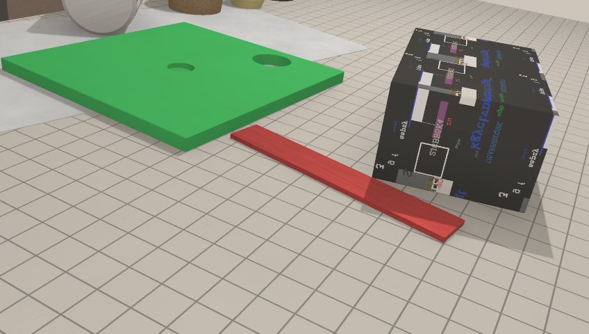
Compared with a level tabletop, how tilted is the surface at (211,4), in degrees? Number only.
84
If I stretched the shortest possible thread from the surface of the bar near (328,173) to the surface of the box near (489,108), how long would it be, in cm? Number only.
0.5
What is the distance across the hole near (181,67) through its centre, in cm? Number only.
2.4
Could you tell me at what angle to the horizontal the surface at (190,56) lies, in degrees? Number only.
0
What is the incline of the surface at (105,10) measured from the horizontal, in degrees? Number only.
90
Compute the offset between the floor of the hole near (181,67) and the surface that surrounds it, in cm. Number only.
0.4
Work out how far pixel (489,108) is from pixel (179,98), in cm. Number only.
22.8
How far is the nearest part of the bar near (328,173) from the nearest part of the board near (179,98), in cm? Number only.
0.5
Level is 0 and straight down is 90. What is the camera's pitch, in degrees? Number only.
28
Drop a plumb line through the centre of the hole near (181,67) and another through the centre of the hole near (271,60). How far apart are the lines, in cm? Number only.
9.3
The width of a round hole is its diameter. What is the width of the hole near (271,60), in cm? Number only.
3.8
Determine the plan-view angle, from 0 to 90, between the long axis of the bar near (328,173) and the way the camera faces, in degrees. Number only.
54
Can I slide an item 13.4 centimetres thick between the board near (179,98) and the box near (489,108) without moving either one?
no
